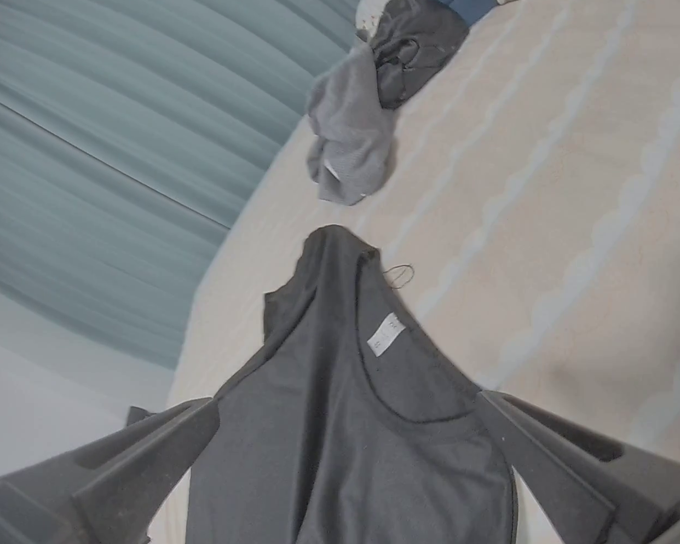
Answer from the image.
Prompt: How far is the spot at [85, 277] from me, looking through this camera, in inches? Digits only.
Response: 64.4

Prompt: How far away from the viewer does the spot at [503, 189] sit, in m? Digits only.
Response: 0.189

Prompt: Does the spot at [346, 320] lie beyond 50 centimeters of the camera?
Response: no

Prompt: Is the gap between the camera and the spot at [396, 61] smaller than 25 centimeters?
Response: no

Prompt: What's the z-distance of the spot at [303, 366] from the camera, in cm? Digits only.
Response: 30.2

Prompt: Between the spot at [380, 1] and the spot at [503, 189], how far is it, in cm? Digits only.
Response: 86.4

